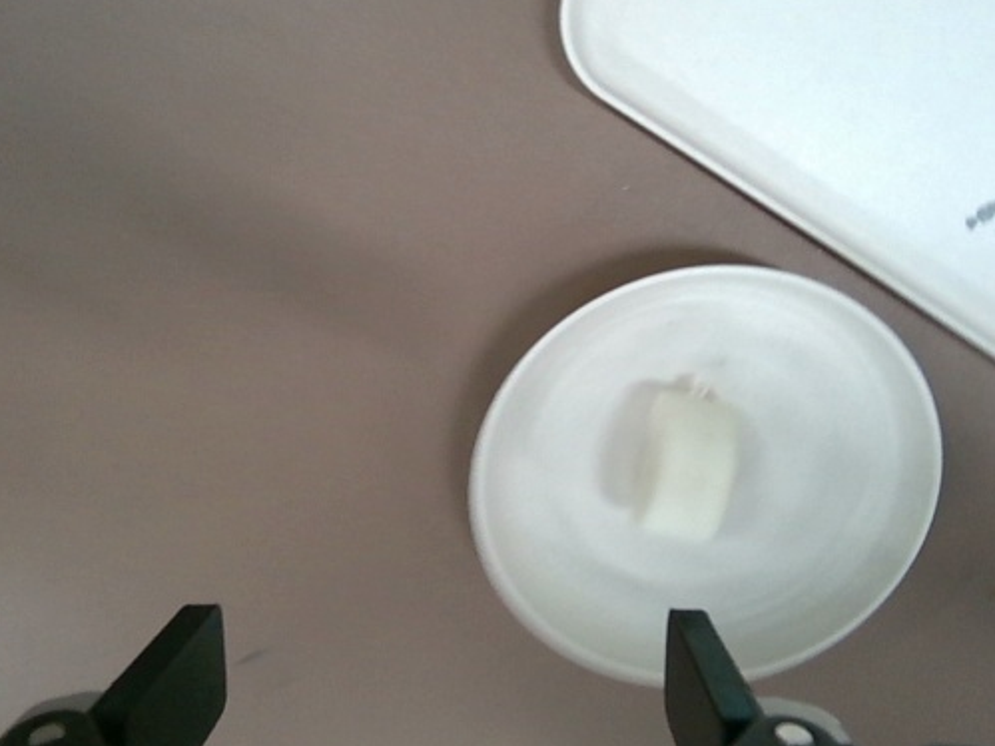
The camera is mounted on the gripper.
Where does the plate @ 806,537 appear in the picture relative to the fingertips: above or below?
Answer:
above
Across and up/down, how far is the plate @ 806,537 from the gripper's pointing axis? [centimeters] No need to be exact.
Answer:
16 cm right / 4 cm down
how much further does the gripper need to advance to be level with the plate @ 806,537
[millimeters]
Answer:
195 mm
